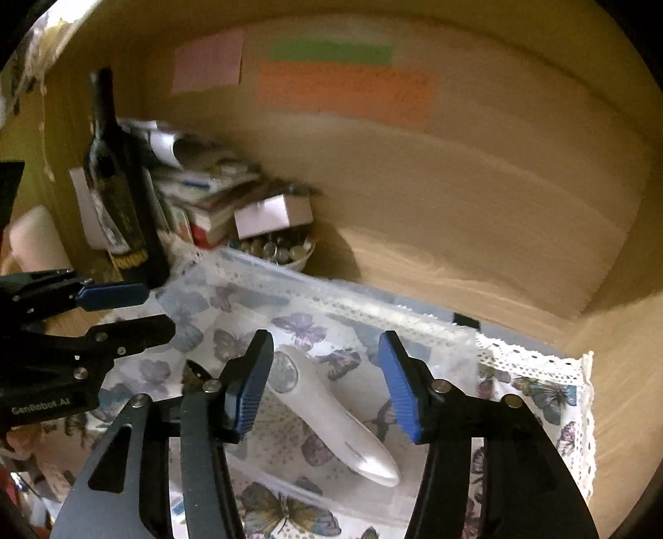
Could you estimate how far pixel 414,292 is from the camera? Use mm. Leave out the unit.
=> 339
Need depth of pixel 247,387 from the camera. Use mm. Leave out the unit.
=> 76
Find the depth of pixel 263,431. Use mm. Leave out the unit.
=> 178
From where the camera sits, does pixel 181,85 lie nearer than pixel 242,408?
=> nope
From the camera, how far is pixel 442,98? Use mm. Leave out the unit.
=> 190
